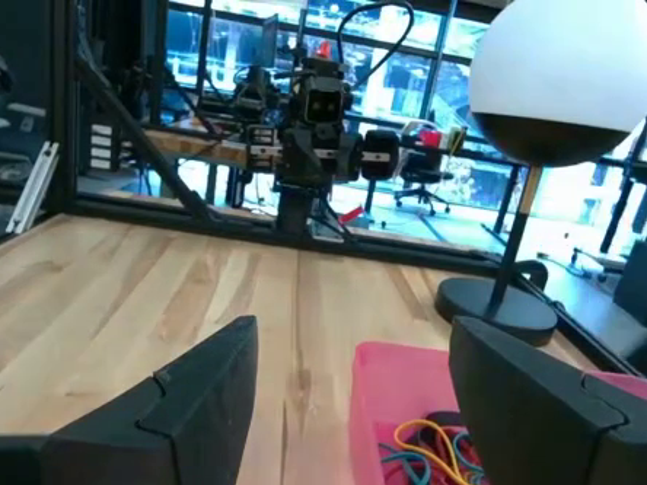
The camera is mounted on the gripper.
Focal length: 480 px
Operator: Work out how the tool tip must move in its own frame to touch the pink bin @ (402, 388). [mm] Answer in a sentence.
Robot: Travel 57 mm to the right, 175 mm down and 228 mm forward.
